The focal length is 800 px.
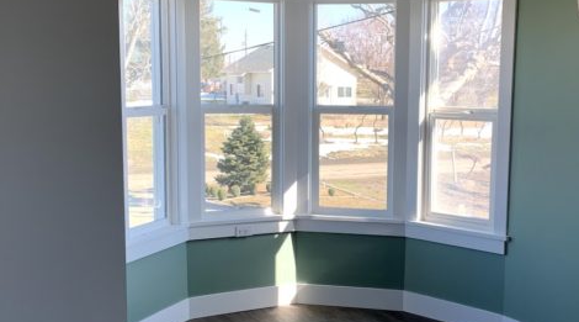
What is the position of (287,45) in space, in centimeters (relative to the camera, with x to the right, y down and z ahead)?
(-1, -76, 529)

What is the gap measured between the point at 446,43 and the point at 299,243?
167 cm

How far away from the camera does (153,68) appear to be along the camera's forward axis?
189 inches

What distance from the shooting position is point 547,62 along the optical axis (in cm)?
435

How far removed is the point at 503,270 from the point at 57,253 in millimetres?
2651

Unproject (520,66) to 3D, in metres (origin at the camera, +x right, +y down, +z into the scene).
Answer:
(1.33, -0.55, 4.52)

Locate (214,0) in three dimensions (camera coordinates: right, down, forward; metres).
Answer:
(-0.46, -1.00, 5.11)

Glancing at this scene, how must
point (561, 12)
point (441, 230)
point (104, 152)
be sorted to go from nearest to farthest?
point (104, 152) → point (561, 12) → point (441, 230)

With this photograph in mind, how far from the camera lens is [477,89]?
485 cm

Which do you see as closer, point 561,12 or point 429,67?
point 561,12

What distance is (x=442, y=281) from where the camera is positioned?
16.7 ft

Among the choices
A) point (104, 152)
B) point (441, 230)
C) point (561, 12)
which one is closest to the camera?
point (104, 152)

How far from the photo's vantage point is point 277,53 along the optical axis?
5.32 metres

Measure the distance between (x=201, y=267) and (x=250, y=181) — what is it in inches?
25.8

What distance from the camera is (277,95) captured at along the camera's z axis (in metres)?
5.34

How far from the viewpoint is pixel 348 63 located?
17.4 feet

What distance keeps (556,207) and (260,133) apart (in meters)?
2.01

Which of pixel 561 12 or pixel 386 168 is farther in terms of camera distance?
pixel 386 168

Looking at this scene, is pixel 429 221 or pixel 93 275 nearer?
pixel 93 275

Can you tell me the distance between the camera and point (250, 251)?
5.35 m

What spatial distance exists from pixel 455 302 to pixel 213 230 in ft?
5.32

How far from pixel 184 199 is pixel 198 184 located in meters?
0.14

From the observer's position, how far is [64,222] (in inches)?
130
